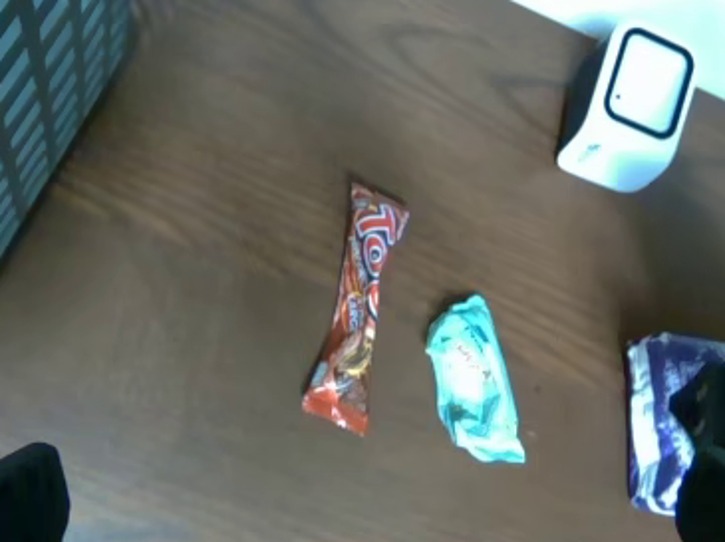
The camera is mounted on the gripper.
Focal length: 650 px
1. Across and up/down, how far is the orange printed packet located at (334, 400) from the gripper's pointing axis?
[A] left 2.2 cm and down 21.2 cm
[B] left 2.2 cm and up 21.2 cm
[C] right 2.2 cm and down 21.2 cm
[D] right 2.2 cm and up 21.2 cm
A
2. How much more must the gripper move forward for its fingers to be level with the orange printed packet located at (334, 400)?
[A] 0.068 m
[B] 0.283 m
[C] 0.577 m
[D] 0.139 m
B
